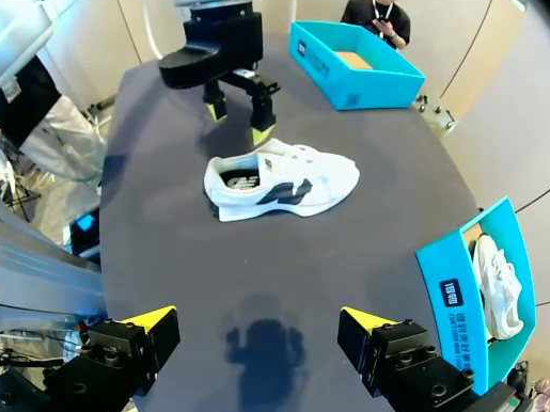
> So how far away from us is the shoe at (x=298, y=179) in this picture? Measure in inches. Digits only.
14
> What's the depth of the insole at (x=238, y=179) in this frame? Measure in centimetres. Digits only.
40
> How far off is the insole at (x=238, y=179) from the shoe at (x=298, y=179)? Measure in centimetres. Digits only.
11
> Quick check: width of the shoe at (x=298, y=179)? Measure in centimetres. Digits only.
13
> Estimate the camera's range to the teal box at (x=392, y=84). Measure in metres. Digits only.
0.44
